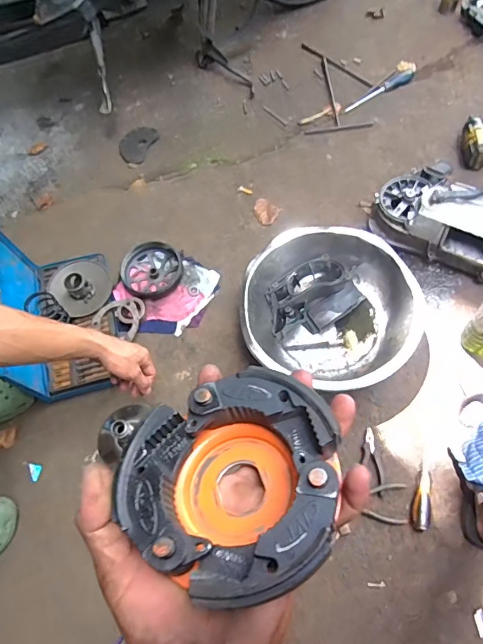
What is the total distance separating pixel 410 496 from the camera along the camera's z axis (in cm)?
77.2

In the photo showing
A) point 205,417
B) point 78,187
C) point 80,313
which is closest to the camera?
point 205,417

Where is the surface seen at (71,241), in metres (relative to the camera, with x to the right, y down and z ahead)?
(-0.414, -0.192, 1.169)

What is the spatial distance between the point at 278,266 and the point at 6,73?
114.7 cm

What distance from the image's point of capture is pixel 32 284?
3.355 ft

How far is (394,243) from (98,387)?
2.412ft

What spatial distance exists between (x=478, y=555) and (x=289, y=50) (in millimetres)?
1487

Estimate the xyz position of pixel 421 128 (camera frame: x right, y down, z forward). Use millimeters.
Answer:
(505, -528, 1224)

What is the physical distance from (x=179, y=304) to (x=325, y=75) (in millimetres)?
882

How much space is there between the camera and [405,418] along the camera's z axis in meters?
0.846

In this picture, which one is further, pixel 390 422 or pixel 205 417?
pixel 390 422

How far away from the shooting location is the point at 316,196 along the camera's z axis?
45.42 inches

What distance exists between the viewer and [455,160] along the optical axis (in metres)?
1.162

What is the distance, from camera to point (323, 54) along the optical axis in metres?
1.451

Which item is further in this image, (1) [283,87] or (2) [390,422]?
(1) [283,87]

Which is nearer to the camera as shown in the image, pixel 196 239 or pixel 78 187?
pixel 196 239

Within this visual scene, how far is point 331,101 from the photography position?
1310 millimetres

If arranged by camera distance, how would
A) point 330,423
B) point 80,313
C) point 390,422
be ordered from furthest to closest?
point 80,313
point 390,422
point 330,423

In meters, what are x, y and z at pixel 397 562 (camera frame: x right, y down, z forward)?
(0.282, 0.434, 0.729)

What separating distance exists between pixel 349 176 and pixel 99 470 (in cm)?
111.0

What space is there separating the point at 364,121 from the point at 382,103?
9.4 centimetres

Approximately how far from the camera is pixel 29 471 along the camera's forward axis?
2.850 ft

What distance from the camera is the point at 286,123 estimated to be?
4.255 feet
